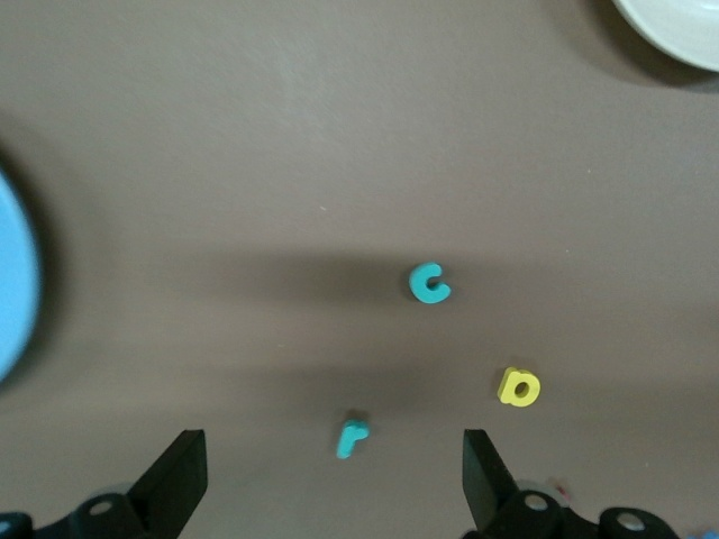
Measured from the camera, point (160, 118) is 24.6 centimeters away.
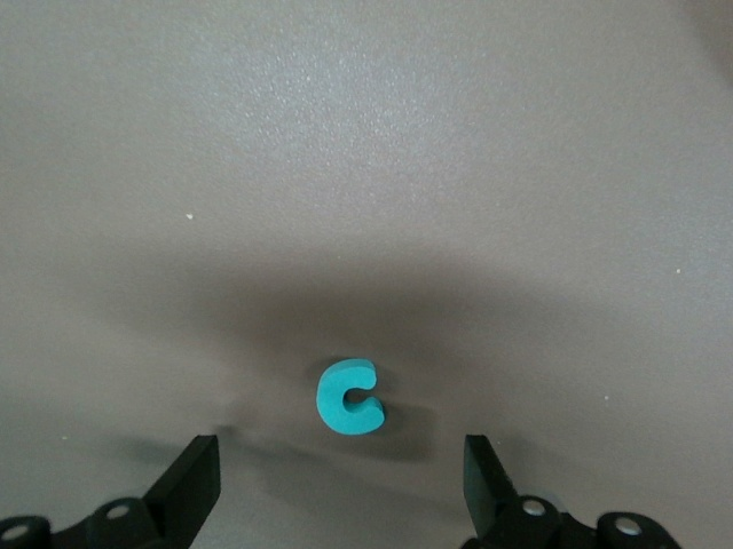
Measured from the camera, point (669, 170) is 14.5 centimeters away.
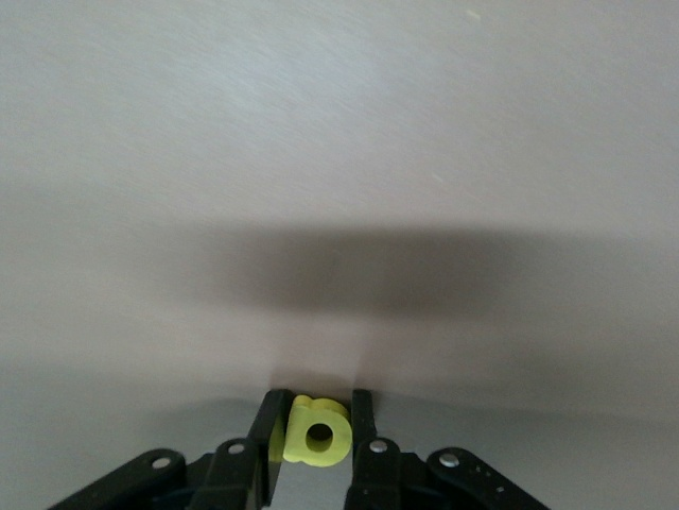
Measured from the camera, point (197, 333) is 15.4 centimeters away.
